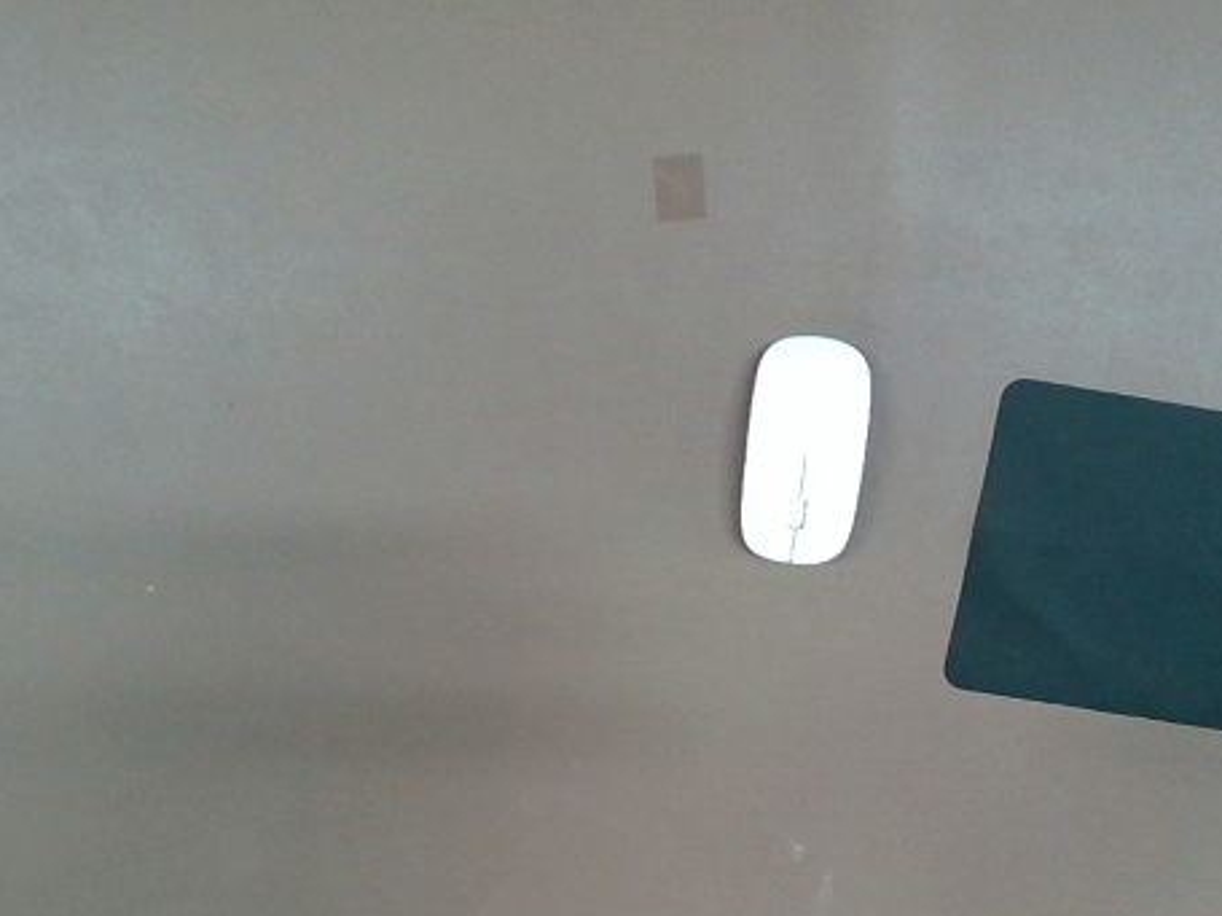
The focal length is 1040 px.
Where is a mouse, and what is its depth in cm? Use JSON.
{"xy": [804, 452], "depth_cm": 51.7}
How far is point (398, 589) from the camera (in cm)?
55.0
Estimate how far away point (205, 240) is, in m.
0.514
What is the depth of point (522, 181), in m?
0.504
